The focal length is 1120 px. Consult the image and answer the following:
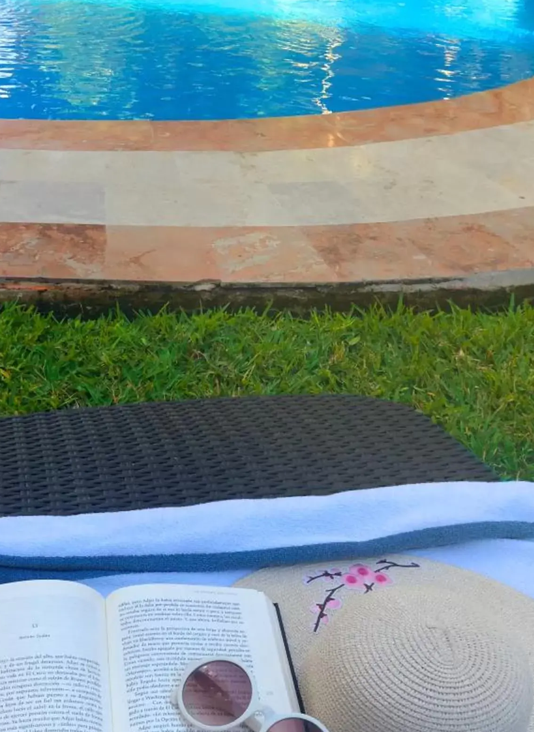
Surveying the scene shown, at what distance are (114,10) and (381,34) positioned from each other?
75.5 inches

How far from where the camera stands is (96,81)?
5.60m

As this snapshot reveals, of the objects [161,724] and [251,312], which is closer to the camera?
[161,724]

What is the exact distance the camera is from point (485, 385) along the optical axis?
2534mm

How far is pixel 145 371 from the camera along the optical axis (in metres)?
2.54

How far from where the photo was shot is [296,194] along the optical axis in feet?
11.3

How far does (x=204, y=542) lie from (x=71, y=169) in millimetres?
2241

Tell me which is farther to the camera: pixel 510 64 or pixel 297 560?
pixel 510 64

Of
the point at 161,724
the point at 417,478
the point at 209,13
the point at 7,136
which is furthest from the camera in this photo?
the point at 209,13

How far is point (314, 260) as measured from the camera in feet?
9.72

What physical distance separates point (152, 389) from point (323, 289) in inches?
23.1

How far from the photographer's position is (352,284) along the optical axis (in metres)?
2.85

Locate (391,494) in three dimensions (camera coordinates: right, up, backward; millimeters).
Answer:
(185, -188, -1715)

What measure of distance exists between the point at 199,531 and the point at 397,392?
96cm

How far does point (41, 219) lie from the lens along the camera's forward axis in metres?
3.15

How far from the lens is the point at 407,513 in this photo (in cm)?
168

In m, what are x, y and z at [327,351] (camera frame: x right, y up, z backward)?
(0.14, 0.03, -2.64)

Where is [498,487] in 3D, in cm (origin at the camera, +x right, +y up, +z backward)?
(35, -18, -175)

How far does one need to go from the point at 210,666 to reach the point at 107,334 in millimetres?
1479

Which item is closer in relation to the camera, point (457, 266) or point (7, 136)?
point (457, 266)

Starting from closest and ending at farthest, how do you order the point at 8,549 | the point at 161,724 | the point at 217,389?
the point at 161,724, the point at 8,549, the point at 217,389

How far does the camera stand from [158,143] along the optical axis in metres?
3.95

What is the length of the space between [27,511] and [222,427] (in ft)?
1.49
